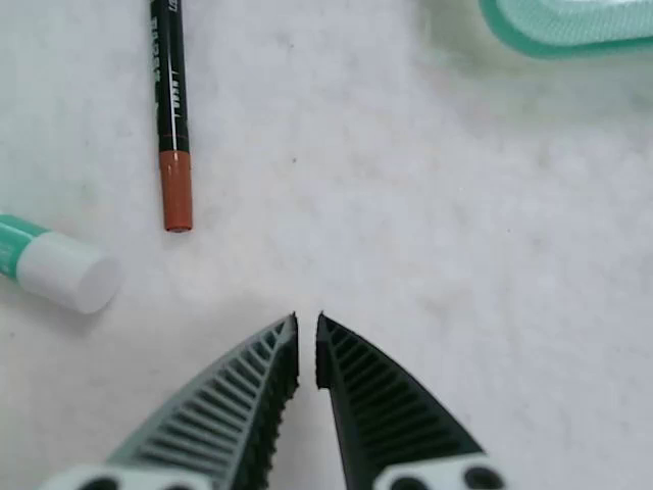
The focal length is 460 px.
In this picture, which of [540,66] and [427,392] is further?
[540,66]

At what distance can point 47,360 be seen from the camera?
0.146 meters

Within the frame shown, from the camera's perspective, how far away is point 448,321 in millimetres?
133

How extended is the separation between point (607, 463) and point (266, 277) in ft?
0.346

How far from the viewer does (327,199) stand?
14.4 cm

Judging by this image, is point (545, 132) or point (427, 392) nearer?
point (427, 392)

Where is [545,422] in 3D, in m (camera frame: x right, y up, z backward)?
(0.059, -0.047, -0.124)

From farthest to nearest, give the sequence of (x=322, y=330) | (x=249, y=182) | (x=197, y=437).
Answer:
(x=249, y=182) > (x=322, y=330) > (x=197, y=437)

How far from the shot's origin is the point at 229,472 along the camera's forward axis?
7.9cm

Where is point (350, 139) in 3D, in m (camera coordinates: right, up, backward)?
(0.008, 0.034, -0.147)

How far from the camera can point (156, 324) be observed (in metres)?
0.144

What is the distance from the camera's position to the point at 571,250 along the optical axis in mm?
131

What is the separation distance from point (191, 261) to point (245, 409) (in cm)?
6.5

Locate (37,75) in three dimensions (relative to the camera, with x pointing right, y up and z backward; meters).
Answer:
(-0.104, 0.062, -0.167)

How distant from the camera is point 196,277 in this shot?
14.5 cm

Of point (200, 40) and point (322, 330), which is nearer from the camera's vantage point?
point (322, 330)

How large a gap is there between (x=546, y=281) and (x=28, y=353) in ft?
0.525

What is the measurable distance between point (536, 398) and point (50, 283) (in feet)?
0.459

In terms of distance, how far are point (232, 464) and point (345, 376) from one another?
0.110 ft

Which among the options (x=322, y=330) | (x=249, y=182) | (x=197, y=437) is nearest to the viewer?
(x=197, y=437)

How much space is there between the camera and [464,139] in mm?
142

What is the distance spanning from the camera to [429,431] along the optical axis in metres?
0.088
